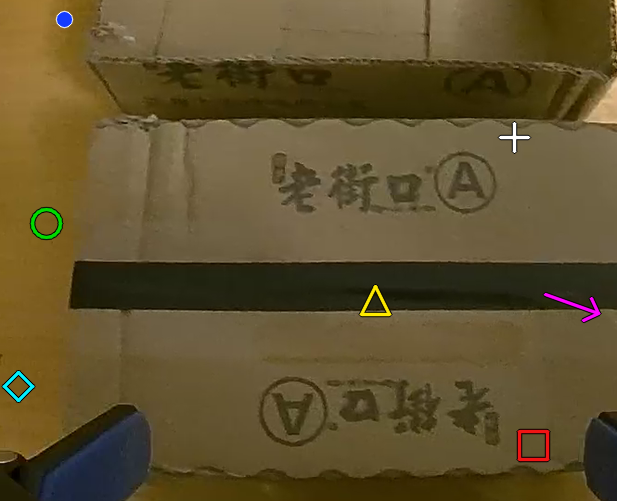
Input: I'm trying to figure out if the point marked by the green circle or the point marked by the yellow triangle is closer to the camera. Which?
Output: the point marked by the yellow triangle
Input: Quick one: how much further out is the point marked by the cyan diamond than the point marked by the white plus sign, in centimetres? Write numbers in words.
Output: eight centimetres
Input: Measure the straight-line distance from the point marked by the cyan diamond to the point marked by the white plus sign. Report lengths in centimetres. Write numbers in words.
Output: twenty-six centimetres
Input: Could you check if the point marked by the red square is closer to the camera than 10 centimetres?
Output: no
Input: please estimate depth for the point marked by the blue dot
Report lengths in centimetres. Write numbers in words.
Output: thirty-eight centimetres
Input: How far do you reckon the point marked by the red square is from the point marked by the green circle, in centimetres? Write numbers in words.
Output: twenty-six centimetres
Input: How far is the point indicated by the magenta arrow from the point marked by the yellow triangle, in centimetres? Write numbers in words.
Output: eight centimetres
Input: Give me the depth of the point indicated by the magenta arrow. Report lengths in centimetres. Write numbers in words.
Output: twenty-three centimetres
